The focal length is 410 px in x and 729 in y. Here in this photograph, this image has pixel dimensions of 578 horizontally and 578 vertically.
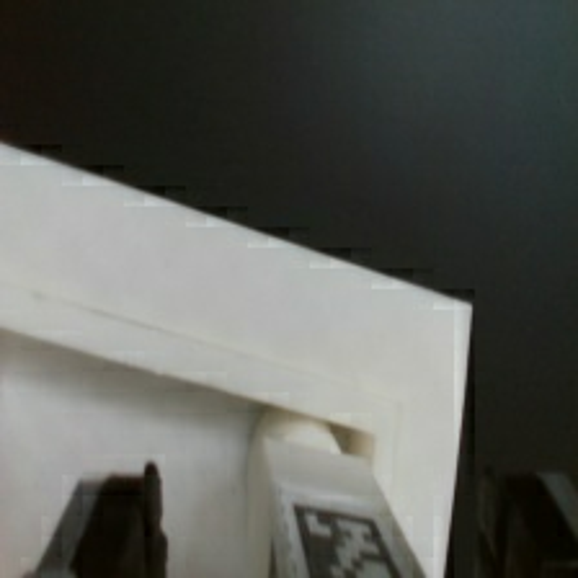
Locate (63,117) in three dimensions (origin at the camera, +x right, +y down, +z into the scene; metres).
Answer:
(-0.075, -0.031, 0.133)

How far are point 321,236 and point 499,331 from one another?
7.2cm

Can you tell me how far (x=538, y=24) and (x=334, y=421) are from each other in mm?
116

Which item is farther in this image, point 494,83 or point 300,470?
point 494,83

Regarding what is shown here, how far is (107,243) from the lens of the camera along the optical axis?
0.357ft

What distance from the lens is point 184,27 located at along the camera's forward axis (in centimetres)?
13.7

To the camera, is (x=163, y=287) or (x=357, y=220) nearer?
(x=163, y=287)

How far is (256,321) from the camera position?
0.115 m

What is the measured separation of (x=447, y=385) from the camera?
123 millimetres

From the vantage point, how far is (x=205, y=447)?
0.140 metres

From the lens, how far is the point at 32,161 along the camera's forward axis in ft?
0.347

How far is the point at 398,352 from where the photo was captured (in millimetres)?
121

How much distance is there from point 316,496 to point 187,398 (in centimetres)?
5.9

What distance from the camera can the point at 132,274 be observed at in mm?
110

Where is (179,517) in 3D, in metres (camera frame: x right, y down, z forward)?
(-0.039, 0.045, 0.140)

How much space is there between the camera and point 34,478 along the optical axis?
13.4 centimetres

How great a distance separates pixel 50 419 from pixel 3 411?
1.4 centimetres

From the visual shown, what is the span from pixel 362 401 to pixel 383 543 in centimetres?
3.4

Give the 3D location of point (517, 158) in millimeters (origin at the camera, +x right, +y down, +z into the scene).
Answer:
(85, -27, 155)

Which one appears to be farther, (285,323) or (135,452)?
(135,452)
